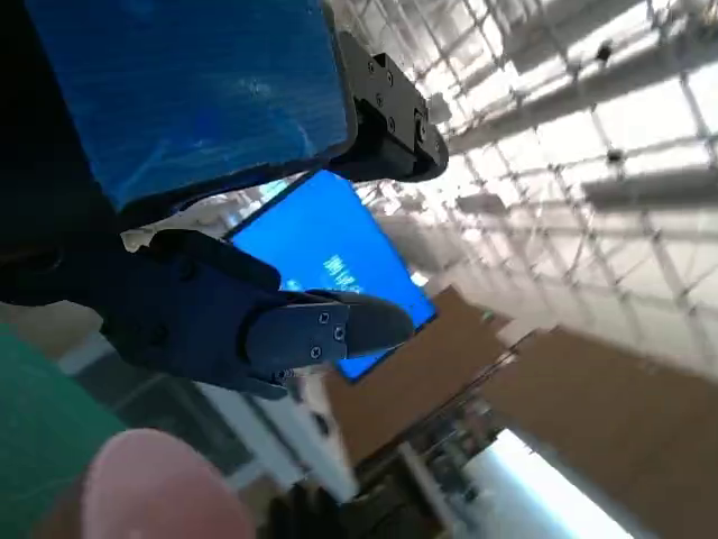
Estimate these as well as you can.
The surface at <327, 238> sits 1.13 m from the camera.
The surface at <157, 393> sits 1.21 m from the camera.
The surface at <341, 254> sits 1.15 m from the camera.
The surface at <30, 419> sits 0.36 m from the camera.
The surface at <70, 417> sits 0.41 m from the camera.
The surface at <213, 419> sits 1.22 m from the camera.
Measured from the camera, the surface at <145, 377> is 1.20 m away.
